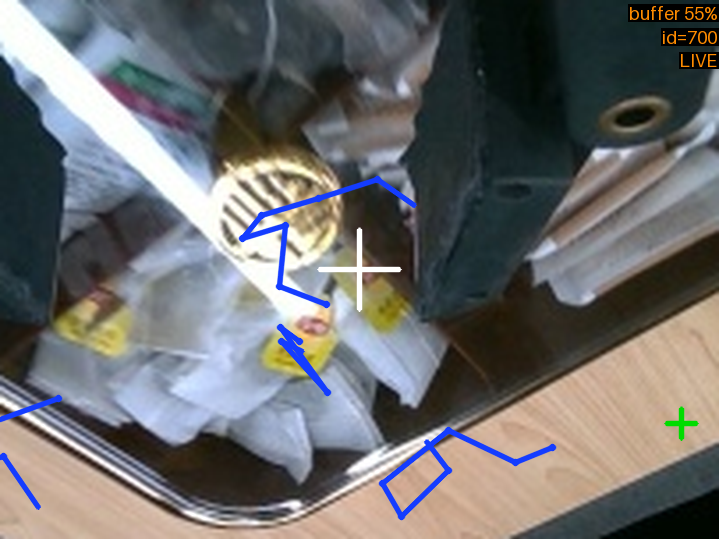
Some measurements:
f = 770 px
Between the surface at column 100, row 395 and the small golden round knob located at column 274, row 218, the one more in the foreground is the small golden round knob located at column 274, row 218.
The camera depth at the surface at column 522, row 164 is 0.07 m.
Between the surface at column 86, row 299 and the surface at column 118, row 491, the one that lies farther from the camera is the surface at column 118, row 491.
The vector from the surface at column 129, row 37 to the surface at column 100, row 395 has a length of 0.13 m.
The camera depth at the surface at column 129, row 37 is 0.19 m.
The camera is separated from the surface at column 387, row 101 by 0.21 m.
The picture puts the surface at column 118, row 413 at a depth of 0.27 m.
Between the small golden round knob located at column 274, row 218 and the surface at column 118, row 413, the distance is 0.12 m.
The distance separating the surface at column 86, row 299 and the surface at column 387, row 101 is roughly 0.11 m.
